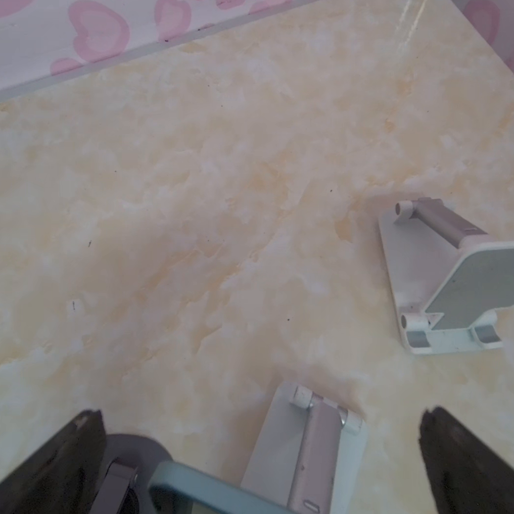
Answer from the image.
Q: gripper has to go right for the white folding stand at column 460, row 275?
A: Yes
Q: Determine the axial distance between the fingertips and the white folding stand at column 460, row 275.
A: 0.092m
